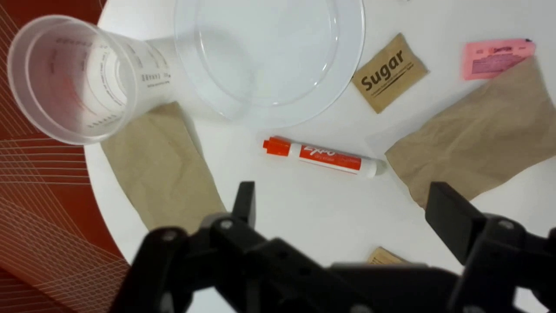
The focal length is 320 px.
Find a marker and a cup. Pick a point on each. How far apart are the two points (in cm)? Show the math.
Marker: at (358, 165), depth ≈ 34.1 cm
Cup: at (89, 76), depth ≈ 31.1 cm
Gap in the image plane ≈ 28.3 cm
Depth gap = 34.1 − 31.1 = 3.0 cm
Total distance = √(gap in the image plane² + depth gap²) = √(28.3² + 3.0²) = 28.5 cm
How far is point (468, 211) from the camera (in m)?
0.127
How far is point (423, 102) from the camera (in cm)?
32.4
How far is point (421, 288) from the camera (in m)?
0.086
